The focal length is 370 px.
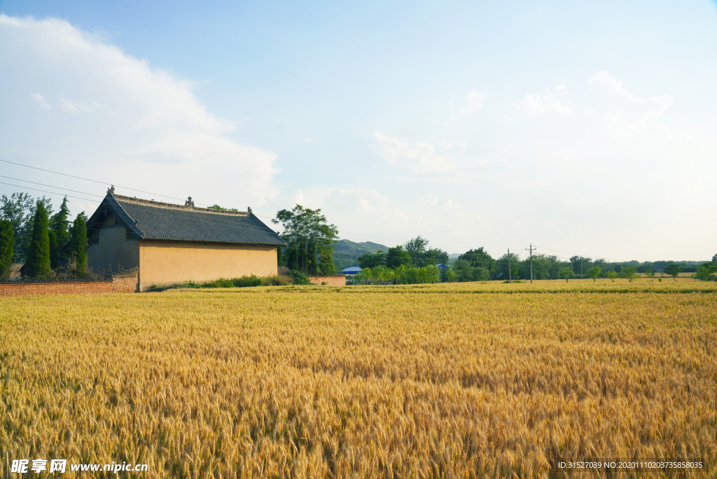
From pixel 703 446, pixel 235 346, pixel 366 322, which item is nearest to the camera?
pixel 703 446

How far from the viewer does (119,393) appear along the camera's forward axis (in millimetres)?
3146

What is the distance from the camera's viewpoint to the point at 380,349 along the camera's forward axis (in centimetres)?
463

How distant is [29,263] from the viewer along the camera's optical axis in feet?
83.3

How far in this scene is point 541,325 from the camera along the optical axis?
695 cm

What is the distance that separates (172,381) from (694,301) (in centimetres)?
1519

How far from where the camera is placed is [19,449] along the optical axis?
84.1 inches

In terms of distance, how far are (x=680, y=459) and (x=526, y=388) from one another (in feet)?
4.16

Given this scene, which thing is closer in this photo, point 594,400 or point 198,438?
point 198,438

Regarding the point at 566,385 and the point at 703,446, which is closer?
the point at 703,446

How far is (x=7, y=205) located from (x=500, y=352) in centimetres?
7502

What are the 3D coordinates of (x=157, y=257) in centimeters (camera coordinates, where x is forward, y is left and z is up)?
(2788, 1499, -131)

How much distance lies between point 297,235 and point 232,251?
1305cm

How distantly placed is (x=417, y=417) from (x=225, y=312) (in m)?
8.55

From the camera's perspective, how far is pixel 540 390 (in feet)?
9.76

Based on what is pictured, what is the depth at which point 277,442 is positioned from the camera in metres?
2.16

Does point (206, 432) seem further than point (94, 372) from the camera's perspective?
No

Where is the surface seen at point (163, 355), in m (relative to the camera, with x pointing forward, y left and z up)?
(4.54, 2.37, -1.41)

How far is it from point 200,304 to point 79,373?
957 cm

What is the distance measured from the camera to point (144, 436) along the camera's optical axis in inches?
90.8

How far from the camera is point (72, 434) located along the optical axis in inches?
89.0

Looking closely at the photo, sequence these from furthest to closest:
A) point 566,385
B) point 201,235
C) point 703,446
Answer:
point 201,235
point 566,385
point 703,446

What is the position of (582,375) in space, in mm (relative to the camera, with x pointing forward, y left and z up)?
(3447, -2073, -1255)
